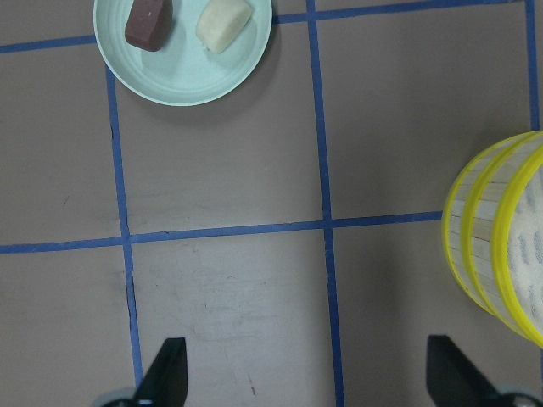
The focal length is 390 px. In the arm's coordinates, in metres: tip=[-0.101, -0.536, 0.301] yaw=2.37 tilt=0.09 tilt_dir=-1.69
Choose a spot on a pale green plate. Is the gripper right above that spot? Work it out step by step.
Pale green plate: at (181, 74)
Spot straight below the gripper: (298, 245)
Offset right in the picture ≈ -0.134 m
Offset up in the picture ≈ 0.200 m
Picture right, in the arm's axes = (cos(yaw), sin(yaw)) = (cos(2.37), sin(2.37)) = (-0.717, 0.697)
Picture up, in the arm's axes = (-sin(yaw), cos(yaw)) = (-0.697, -0.717)
Move = offset right × picture right + offset up × picture up = -0.134 × (-0.717, 0.697) + 0.200 × (-0.697, -0.717) = (-0.043, -0.237) m
Goal = tip + move = (-0.101, -0.536) + (-0.043, -0.237) = (-0.144, -0.773) m
Distance to move = √((-0.043)² + (-0.237)²) = 0.241 m
Lined up (within 0.02 m)? 0.241 ≥ 0.02, so no
